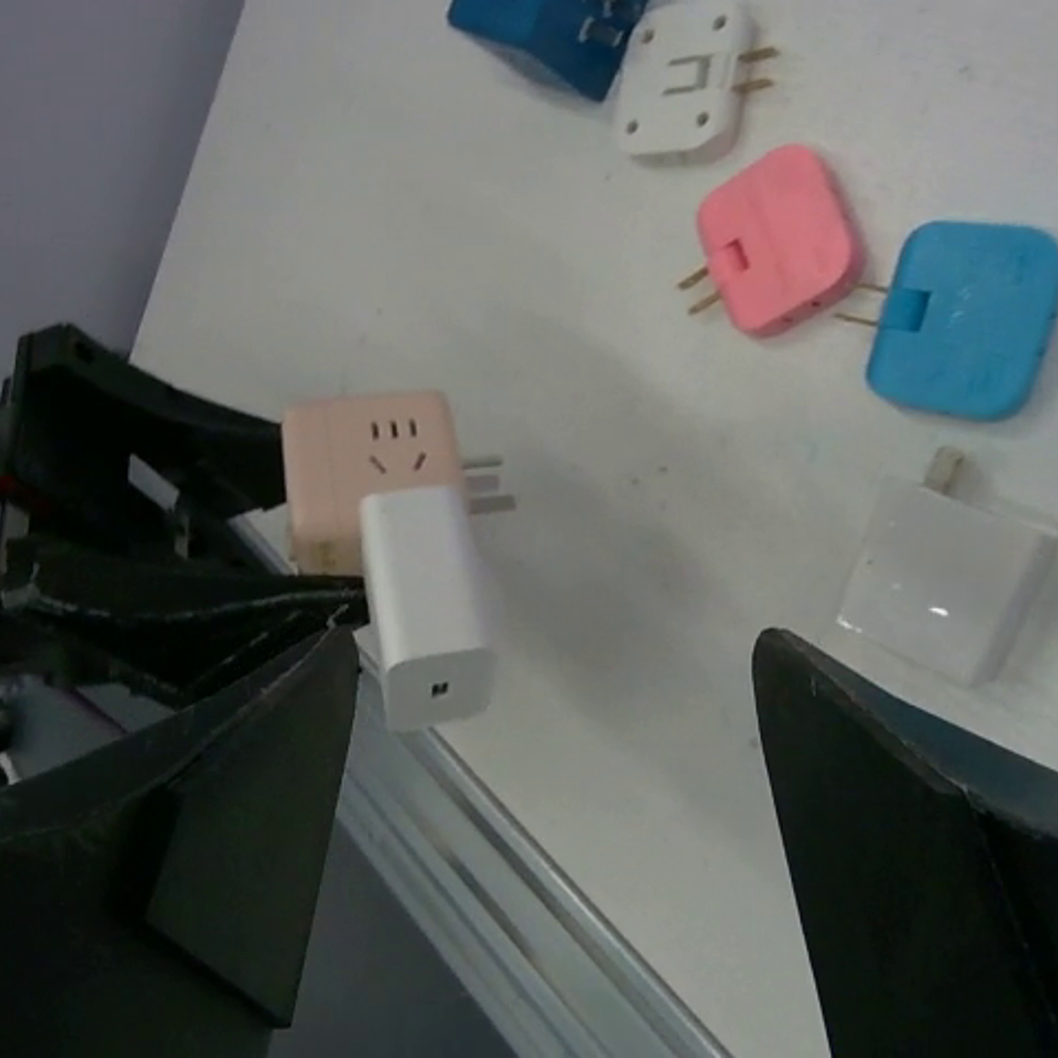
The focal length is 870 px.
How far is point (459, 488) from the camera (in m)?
0.282
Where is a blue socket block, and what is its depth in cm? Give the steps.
Location: (973, 303)
Endpoints: (936, 412), (998, 226)
Size in the image = sqrt((998 - 936)^2 + (412 - 226)^2) = 196 px
True size ≈ 6.5 cm
Depth = focal length * true size / size in the image = 870 * 6.5 / 196 = 28.9 cm
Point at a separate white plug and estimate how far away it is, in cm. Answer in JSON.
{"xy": [684, 82], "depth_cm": 36.6}
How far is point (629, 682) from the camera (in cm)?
39.2
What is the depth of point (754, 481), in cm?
35.7
